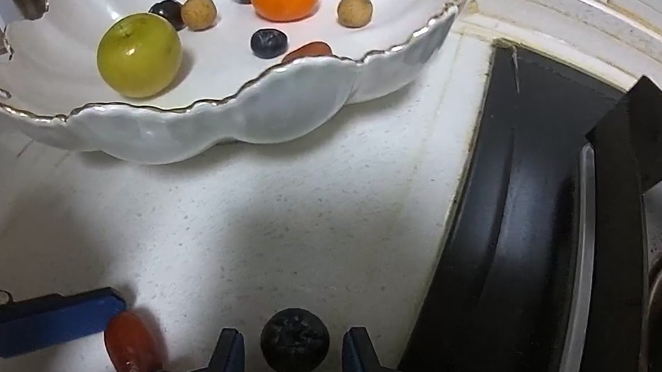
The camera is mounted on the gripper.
[request] Which should you avoid if you want the larger object, the green apple or the dark round berry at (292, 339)?
[reply] The dark round berry
[request] Viewed in portrait after an anticlockwise quarter-turn, does the green apple lie toward the top or bottom?
[reply] Bottom
[request] After a quarter turn clockwise of the image, which of the dark round berry or the green apple lies closer to the right edge?
[reply] The green apple
[request] Sweeping a sheet leftward across the whole view, which ends up covered last: the dark round berry or the green apple?
[reply] The green apple
[request] Held at the same distance in front of a wrist camera, which would block more of the view, the dark round berry or the green apple?
[reply] The green apple
[request] If this image loads line by line from the top down, which of the green apple or the dark round berry appears on screen first?
[reply] The green apple
